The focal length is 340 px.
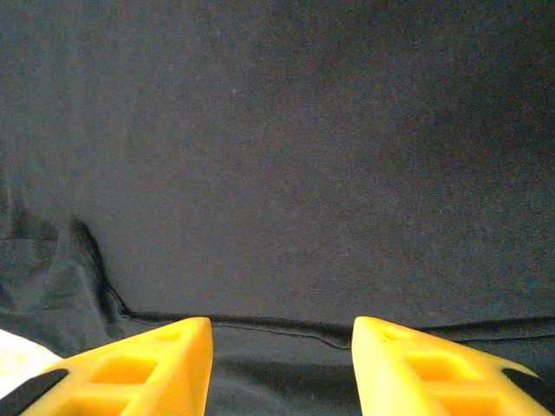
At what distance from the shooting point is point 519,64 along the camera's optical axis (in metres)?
0.095

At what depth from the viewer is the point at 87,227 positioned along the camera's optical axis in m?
0.293

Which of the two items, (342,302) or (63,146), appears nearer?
(342,302)

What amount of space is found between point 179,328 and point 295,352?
0.142 meters

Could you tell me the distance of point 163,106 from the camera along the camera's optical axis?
0.180 meters

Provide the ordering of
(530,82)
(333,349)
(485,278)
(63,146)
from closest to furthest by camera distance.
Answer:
(530,82) < (485,278) < (333,349) < (63,146)

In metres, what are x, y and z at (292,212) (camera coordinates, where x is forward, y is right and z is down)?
(0.162, 0.006, 0.004)

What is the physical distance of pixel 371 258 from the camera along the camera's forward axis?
14.9cm

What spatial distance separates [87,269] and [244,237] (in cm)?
20.3

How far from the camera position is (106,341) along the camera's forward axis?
346 millimetres

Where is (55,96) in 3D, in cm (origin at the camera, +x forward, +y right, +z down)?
(23.4, -15.7, -7.6)

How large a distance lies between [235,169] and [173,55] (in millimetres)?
62

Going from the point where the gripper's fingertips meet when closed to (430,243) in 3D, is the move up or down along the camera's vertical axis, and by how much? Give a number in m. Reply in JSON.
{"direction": "up", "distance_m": 0.020}

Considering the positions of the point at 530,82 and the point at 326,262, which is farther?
the point at 326,262

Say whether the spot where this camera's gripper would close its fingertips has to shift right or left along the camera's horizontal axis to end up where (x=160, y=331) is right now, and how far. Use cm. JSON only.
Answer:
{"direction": "left", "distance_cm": 2.9}

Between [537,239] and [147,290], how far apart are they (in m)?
0.266

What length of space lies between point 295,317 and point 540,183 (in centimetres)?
13.5

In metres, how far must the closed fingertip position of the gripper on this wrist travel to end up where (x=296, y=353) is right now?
0.126

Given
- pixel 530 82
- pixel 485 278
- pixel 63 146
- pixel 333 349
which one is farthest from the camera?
pixel 63 146

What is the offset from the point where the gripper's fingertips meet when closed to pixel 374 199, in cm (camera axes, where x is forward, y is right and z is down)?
(4.4, 3.7, -3.7)

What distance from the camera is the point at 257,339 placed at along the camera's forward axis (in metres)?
0.221

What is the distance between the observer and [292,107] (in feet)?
0.457

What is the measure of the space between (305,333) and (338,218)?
0.079 m

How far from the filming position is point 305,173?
149 mm

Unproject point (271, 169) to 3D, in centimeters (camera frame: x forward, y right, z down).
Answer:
(15.9, -0.4, -1.7)

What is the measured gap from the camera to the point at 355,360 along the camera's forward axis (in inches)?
3.55

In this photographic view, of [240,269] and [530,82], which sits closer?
[530,82]
